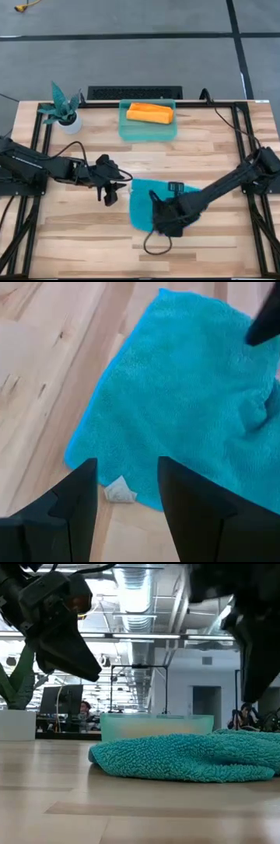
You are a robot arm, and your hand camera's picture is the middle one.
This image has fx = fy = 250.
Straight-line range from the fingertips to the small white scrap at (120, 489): 10.3 centimeters.
